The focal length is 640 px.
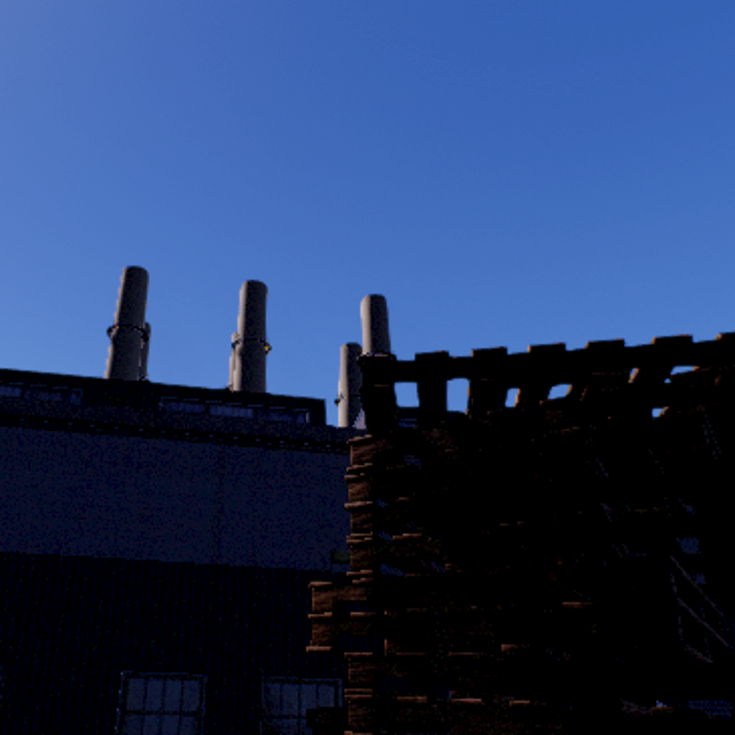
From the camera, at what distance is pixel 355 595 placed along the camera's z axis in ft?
12.1

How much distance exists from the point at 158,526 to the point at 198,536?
0.81m

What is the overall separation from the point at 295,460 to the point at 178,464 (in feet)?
7.97

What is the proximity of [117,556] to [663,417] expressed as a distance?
34.7 feet

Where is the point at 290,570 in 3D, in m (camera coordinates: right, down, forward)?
(-1.55, 4.05, 12.10)

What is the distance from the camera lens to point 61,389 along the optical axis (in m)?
15.7

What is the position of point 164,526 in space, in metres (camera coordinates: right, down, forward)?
(-4.00, 3.16, 11.78)

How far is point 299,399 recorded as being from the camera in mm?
17457

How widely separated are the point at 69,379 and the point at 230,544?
7077 mm

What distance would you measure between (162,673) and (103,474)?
397 cm

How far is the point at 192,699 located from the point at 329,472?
204 inches

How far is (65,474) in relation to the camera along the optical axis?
461 inches

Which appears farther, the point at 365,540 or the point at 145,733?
the point at 145,733

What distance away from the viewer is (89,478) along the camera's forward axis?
1182 centimetres

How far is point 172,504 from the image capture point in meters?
12.0

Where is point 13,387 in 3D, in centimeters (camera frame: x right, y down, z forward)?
(-915, 58, 1540)

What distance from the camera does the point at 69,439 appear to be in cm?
1208

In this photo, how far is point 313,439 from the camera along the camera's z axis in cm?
689

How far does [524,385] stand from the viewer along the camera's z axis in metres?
3.59
